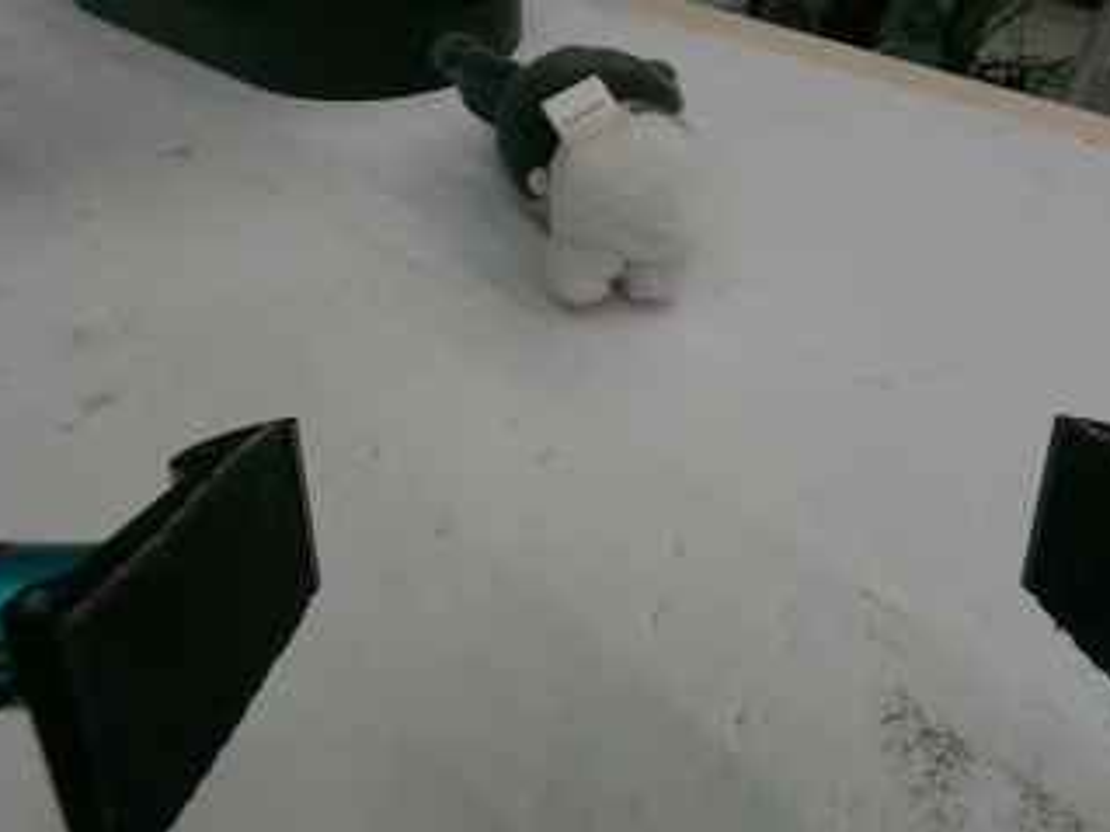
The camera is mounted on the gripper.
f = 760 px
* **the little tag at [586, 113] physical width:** 18 mm
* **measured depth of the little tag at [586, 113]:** 207 mm
